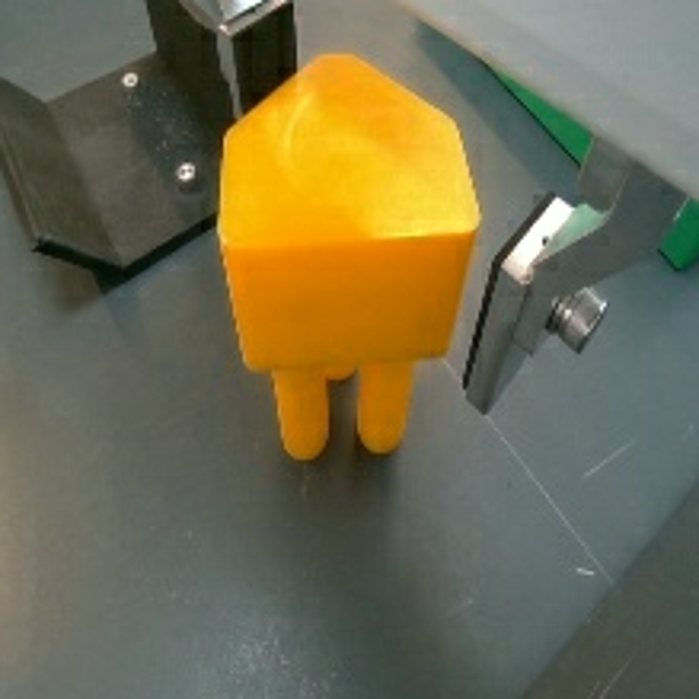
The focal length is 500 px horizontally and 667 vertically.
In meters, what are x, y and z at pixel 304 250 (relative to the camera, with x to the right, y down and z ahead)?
(-0.010, -0.017, 0.116)

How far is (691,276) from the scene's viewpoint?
0.247 metres

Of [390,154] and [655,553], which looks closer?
[390,154]

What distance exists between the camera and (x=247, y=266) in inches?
4.59

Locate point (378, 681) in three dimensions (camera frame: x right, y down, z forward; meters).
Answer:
(0.010, 0.083, 0.166)

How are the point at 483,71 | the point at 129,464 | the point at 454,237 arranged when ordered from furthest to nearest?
the point at 483,71 → the point at 129,464 → the point at 454,237

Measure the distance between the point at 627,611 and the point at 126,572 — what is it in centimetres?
17.3

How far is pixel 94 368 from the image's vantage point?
0.216m

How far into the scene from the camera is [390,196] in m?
0.121

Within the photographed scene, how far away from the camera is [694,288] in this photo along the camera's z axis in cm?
24.3

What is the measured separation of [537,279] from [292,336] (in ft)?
0.206

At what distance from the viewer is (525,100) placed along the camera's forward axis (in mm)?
302

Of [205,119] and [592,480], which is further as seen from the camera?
[205,119]

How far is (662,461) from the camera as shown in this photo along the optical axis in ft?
0.665

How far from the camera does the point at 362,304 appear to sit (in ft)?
0.423

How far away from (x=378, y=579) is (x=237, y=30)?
0.466ft

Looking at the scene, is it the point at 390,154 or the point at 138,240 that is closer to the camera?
the point at 390,154

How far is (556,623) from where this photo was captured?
6.88 inches

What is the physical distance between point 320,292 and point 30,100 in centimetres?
24.3

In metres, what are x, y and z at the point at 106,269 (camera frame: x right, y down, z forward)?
(-0.112, -0.028, 0.229)

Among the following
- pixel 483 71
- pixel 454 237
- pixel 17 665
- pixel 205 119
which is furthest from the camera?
pixel 483 71

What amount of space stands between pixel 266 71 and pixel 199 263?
0.112m

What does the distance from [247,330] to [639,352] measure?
0.185 m
